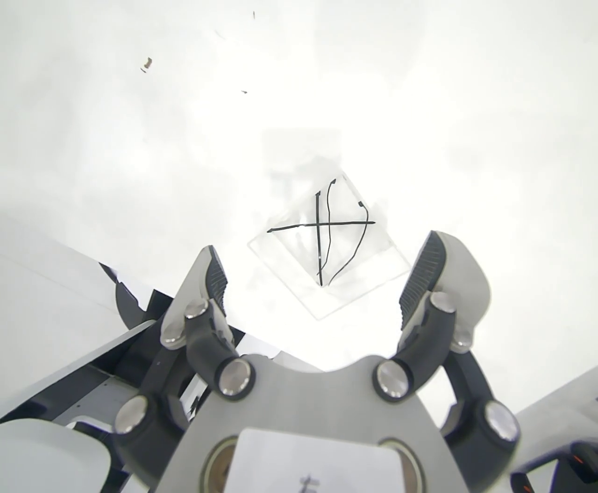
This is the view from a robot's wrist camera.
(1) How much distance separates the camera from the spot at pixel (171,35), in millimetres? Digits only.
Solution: 153
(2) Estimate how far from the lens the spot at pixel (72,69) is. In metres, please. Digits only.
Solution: 0.166
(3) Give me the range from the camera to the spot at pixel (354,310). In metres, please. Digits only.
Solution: 0.233
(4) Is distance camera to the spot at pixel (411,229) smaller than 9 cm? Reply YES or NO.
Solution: NO
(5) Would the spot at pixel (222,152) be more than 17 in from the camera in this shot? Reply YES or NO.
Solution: NO
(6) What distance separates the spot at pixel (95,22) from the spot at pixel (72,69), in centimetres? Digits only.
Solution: 4.2
